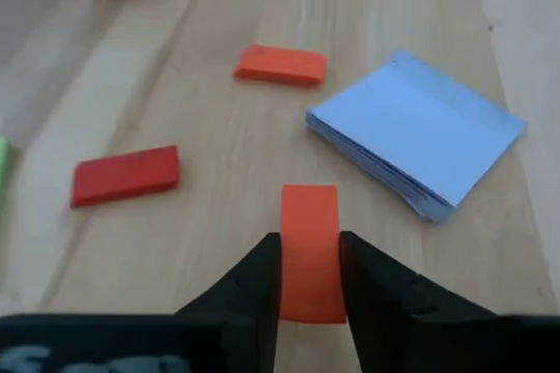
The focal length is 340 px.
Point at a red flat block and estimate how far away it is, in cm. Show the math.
Pixel: (126, 175)
Edges: (72, 186), (178, 166)
Size in pixels = √((178 − 72)² + (186 − 166)²) = 108 px
Physical size ≈ 4.7 cm
Distance from the camera = focal length × physical size ÷ size in pixels = 340 × 4.7 ÷ 108 = 14.8 cm
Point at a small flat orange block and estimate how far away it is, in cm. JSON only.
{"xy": [310, 252], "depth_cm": 10.4}
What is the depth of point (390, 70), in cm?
18.2
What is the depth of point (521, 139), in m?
0.161
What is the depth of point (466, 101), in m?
0.169
